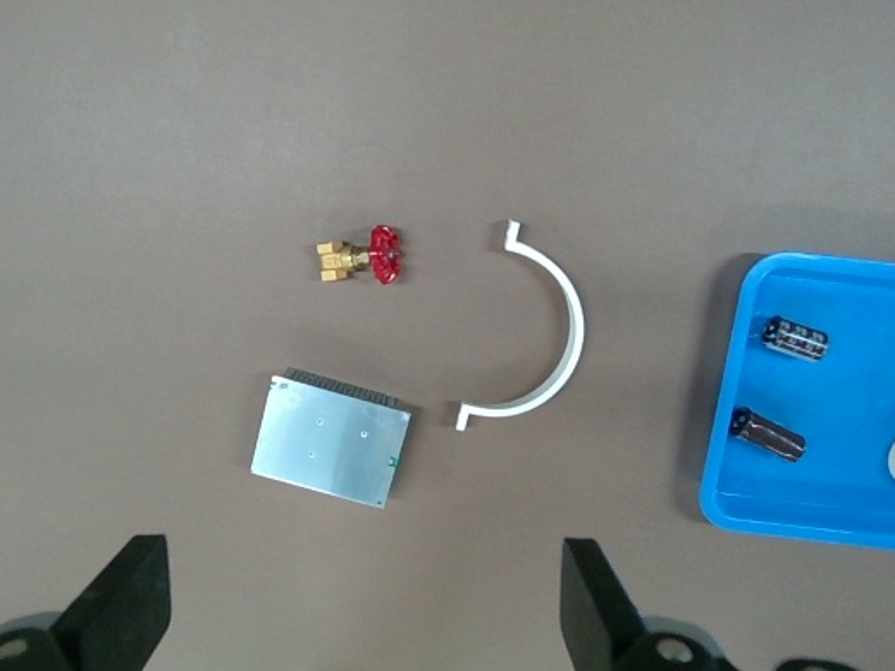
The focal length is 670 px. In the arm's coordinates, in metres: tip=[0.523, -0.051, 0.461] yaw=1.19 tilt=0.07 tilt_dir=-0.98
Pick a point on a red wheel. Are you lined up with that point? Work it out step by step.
Red wheel: pixel (384, 250)
Spot straight below the gripper: (415, 316)
Offset right in the image ≈ -0.024 m
Offset up in the image ≈ 0.064 m
Image right, in the arm's axes = (cos(yaw), sin(yaw)) = (cos(1.19), sin(1.19)) = (0.372, 0.928)
Image up, in the arm's axes = (-sin(yaw), cos(yaw)) = (-0.928, 0.372)
Move = offset right · image right + offset up · image up = -0.024 · (0.372, 0.928) + 0.064 · (-0.928, 0.372) = (-0.068, 0.002) m
Goal = tip + move = (0.523, -0.051) + (-0.068, 0.002) = (0.455, -0.049) m
Length of the move = √((-0.068)² + 0.002²) = 0.068 m
Lined up (within 0.02 m)? 0.068 ≥ 0.02, so no
